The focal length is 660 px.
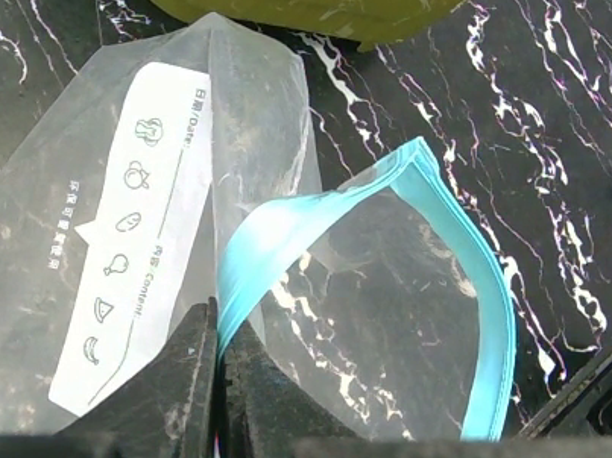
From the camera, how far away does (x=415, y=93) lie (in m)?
0.523

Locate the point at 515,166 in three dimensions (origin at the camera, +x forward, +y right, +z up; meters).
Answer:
(0.563, 0.170, 0.051)

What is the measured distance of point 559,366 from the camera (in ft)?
1.738

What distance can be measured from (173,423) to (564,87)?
618 mm

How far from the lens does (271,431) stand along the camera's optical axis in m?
0.081

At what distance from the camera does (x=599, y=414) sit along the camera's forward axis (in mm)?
532

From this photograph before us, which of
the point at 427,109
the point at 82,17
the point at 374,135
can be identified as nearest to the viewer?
the point at 82,17

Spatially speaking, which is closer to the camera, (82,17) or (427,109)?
(82,17)

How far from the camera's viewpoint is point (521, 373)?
0.506 m

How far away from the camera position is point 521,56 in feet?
1.988

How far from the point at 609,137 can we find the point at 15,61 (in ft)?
1.738

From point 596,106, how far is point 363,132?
284 millimetres

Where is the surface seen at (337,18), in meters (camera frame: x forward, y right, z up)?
(0.430, 0.019, 0.135)

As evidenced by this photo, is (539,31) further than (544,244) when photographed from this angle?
Yes

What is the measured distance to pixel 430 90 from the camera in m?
0.532

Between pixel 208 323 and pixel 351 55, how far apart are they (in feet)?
1.318

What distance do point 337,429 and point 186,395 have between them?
0.023m

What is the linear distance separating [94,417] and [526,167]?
534 mm

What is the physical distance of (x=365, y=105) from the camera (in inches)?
19.31

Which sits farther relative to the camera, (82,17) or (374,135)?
(374,135)

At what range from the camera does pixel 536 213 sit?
0.561 m

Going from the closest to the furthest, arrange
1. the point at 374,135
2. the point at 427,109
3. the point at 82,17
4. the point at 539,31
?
the point at 82,17
the point at 374,135
the point at 427,109
the point at 539,31

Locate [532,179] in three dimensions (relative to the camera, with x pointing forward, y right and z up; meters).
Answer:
(0.569, 0.185, 0.041)
